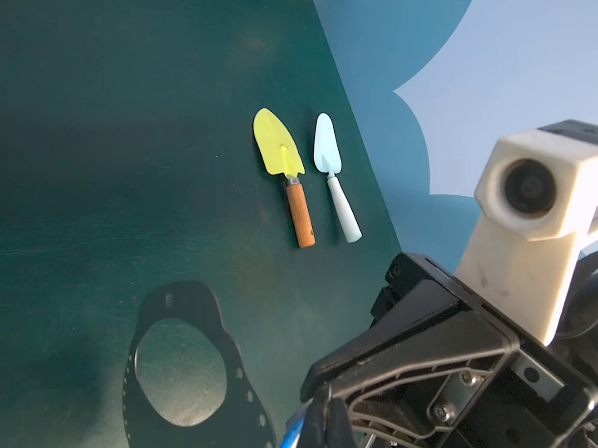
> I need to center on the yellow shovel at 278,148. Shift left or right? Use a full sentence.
To center on the yellow shovel, the arm must translate left.
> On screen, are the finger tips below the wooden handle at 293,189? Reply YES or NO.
YES.
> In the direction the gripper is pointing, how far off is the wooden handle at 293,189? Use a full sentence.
Only counting the approach direction, the wooden handle at 293,189 is forward of the fingertip plane by 32.5 cm.
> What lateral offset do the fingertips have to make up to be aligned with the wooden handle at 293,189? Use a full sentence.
The lateral move that lines the hand up with the wooden handle at 293,189 is 3.6 cm to the left.
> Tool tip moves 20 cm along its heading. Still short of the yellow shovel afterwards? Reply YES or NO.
YES
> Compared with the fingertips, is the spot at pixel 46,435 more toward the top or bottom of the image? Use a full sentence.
The spot at pixel 46,435 is closer to the bottom edge than the fingertips.
